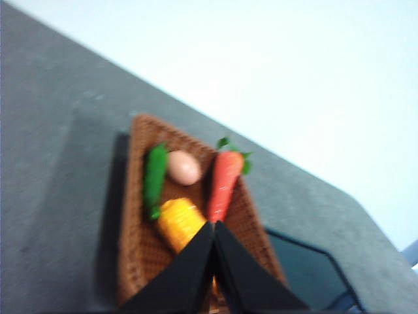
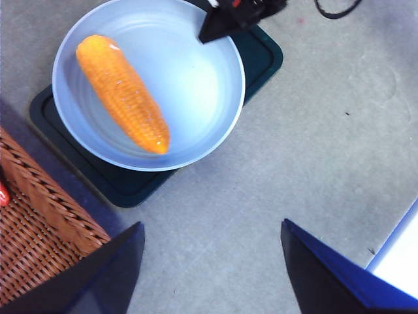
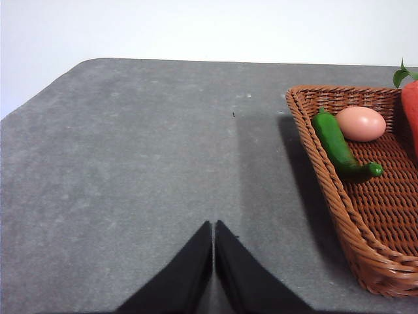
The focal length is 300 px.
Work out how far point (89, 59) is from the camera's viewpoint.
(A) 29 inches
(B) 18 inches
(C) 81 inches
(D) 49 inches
(A)
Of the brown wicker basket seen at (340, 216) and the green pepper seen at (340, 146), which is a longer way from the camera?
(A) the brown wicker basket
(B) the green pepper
(B)
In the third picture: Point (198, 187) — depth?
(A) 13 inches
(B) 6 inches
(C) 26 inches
(A)
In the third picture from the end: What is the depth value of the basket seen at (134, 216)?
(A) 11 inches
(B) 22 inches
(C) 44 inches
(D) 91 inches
(A)
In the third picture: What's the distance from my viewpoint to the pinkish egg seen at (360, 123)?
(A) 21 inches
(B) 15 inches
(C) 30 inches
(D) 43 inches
(B)
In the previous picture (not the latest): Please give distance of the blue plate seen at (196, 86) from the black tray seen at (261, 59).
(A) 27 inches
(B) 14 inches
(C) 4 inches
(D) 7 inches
(C)
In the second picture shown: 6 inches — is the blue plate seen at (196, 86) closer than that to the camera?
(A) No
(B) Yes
(A)
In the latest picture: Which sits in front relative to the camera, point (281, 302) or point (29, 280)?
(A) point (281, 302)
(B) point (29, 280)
(A)
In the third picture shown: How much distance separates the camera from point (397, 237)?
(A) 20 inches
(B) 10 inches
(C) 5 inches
(B)
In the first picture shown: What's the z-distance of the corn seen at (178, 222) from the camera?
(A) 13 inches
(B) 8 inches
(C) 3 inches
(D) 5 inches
(A)
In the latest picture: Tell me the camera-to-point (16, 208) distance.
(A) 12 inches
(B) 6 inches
(A)
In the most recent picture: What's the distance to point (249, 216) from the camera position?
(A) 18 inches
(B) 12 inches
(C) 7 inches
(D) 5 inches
(B)
